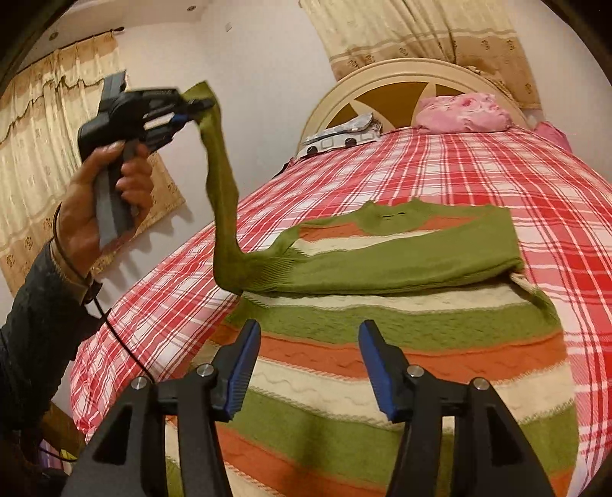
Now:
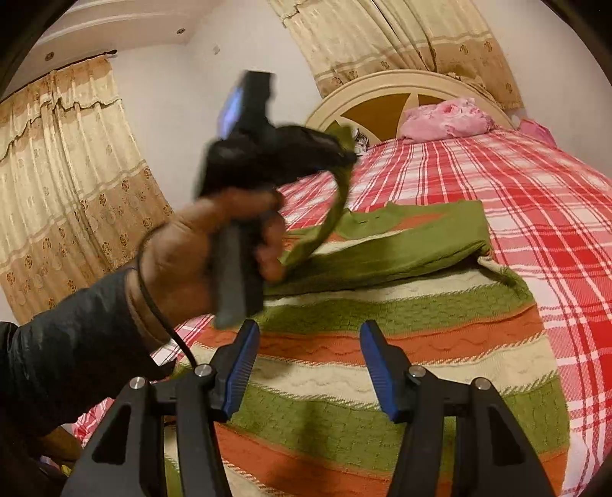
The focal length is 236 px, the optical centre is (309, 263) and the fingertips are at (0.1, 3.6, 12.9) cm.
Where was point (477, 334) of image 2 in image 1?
[510, 357]
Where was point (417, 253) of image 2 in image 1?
[452, 261]
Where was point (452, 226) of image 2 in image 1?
[485, 234]
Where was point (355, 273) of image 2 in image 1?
[384, 276]
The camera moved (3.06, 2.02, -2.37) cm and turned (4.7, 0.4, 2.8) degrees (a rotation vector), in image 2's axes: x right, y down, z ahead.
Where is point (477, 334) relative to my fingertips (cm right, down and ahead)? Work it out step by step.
In image 1: (510, 357)
Lens distortion: too large to triangulate
Estimated depth ≈ 13.7 cm
Right of the camera ≈ 12.6 cm
Down from the camera ≈ 5.3 cm
Offset = (right, down, depth) - fingertips = (12.6, 5.3, 13.7) - (0.1, 3.6, 12.9) = (12.5, 1.7, 0.8) cm
Between the fingers? no
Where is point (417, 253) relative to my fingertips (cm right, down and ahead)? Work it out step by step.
In image 1: (452, 261)
Lens distortion: too large to triangulate
Estimated depth ≈ 24.9 cm
Right of the camera ≈ 12.3 cm
Down from the camera ≈ -1.1 cm
Offset = (right, down, depth) - fingertips = (12.3, -1.1, 24.9) - (0.1, 3.6, 12.9) = (12.2, -4.7, 12.0) cm
Between the fingers? no
